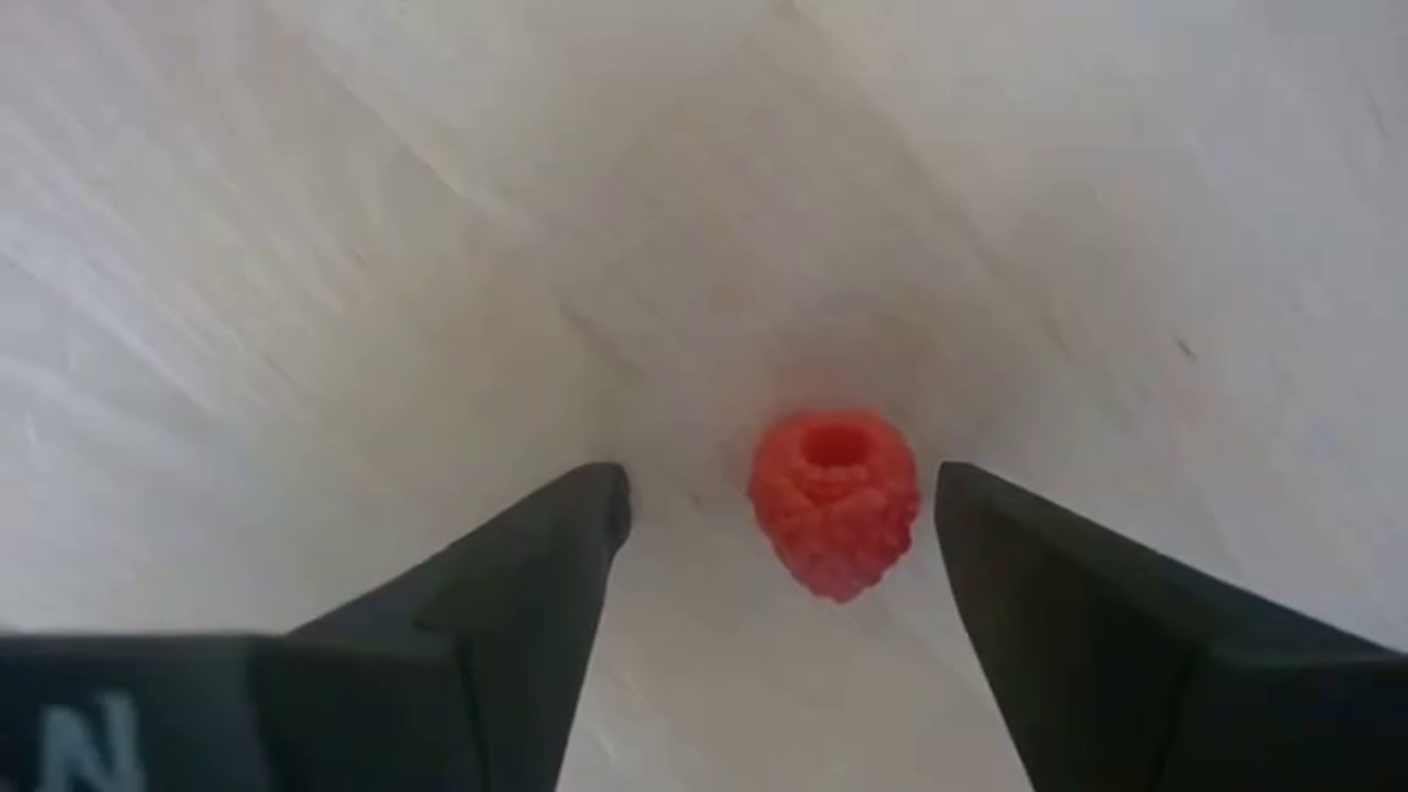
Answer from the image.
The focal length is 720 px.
the red berry depth: 86 mm.
estimated width of the red berry: 20 mm.
